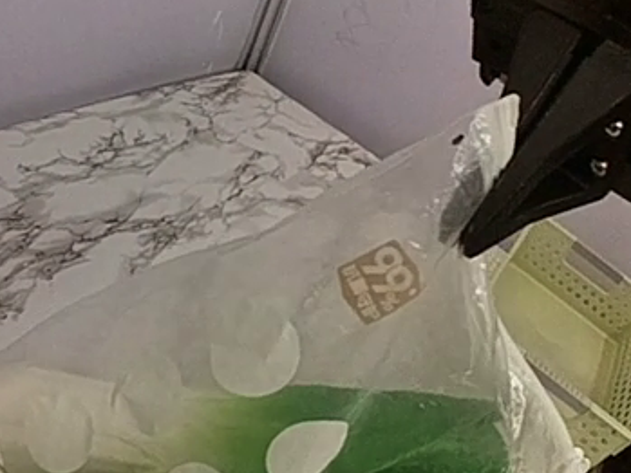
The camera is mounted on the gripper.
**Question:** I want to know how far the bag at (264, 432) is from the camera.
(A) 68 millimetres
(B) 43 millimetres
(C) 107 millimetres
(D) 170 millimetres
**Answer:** (D)

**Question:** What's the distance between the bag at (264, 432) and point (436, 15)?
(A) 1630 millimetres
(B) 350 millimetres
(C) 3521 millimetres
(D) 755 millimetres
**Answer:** (D)

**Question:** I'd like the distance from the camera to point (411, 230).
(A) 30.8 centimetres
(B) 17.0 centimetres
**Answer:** (B)

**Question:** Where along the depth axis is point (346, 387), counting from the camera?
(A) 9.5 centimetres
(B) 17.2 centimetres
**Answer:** (B)

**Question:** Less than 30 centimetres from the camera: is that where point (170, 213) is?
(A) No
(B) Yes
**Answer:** (A)

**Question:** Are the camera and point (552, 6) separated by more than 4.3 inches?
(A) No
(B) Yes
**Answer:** (B)

